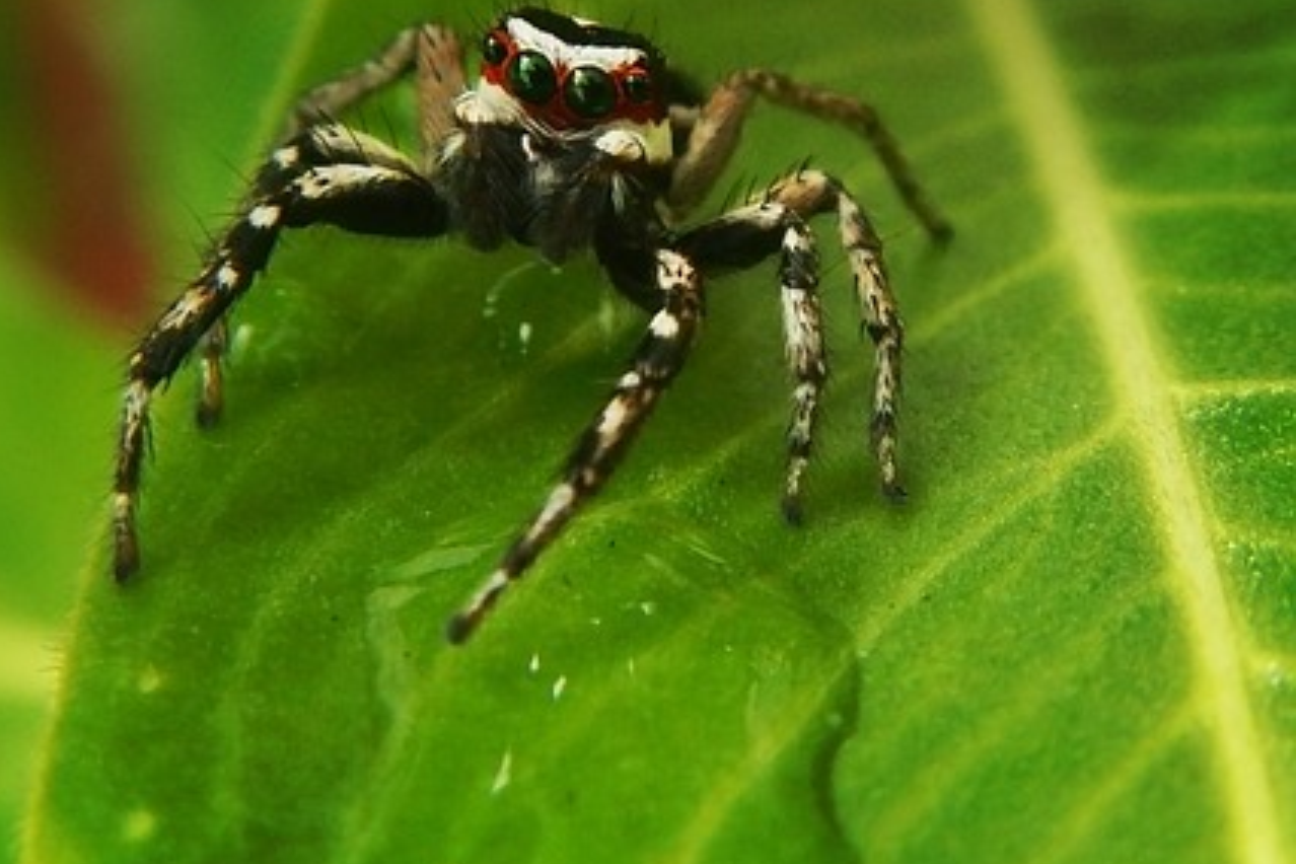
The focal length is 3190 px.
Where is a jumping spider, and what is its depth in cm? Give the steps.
Location: (552, 196)
Edge pixels: (211, 250), (929, 208)
Size in pixels = sqrt((929 - 211)^2 + (250 - 208)^2) = 719 px
Actual size: about 1.1 cm
Depth = focal length * actual size / size in pixels = 3190 * 1.1 / 719 = 4.9 cm
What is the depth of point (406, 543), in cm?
3.9
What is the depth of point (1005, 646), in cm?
3.7
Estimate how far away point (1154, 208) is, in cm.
4.2
